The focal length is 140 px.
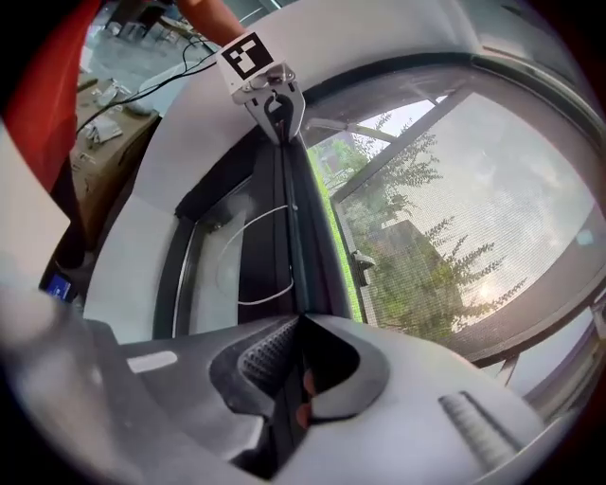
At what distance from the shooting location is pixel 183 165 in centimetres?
39.7

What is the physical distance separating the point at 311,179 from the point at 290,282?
0.374ft

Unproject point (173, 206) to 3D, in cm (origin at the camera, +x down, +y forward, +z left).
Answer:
(-17.1, 53.1, 59.0)

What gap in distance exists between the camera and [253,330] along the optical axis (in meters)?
0.073

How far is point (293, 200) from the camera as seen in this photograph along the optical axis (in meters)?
0.154

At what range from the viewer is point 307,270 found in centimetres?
12.4

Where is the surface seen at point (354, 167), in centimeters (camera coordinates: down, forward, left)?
(-30.4, 52.3, -21.5)

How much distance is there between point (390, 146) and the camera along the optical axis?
0.416 m

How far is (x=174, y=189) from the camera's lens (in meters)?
0.468

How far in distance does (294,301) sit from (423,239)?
1.334 feet

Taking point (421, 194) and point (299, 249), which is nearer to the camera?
point (299, 249)

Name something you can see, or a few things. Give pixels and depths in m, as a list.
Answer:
- bar (294, 246): 0.133 m

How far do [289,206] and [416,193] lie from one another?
0.434 metres

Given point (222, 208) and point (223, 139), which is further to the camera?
point (222, 208)

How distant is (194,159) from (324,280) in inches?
22.71

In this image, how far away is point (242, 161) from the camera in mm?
439

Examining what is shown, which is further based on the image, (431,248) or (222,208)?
(222,208)

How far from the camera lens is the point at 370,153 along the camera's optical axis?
46.6 centimetres
